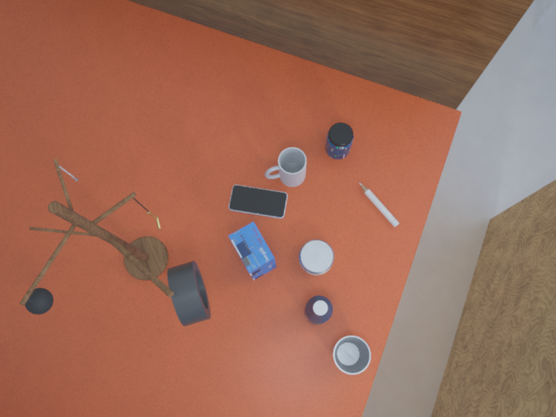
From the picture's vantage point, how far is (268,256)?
110.9 centimetres

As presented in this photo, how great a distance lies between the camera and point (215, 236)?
128.0 centimetres

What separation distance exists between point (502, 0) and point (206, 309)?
0.871 metres

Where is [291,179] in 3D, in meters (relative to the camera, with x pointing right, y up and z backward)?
(0.033, 0.070, -1.247)

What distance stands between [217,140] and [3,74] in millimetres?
631

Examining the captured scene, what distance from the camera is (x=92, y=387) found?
3.935 ft

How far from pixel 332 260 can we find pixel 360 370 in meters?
0.257

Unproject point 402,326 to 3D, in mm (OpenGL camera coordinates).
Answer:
(472, -446, -1938)

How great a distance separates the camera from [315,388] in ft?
3.888

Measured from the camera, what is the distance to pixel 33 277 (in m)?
1.267

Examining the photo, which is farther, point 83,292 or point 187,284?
point 83,292

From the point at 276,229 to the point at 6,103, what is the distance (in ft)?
2.660

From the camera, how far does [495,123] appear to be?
2130 mm

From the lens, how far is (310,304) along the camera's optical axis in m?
1.094

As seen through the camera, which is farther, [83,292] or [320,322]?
[83,292]

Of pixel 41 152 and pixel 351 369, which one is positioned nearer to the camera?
pixel 351 369

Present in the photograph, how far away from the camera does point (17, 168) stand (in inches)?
52.74
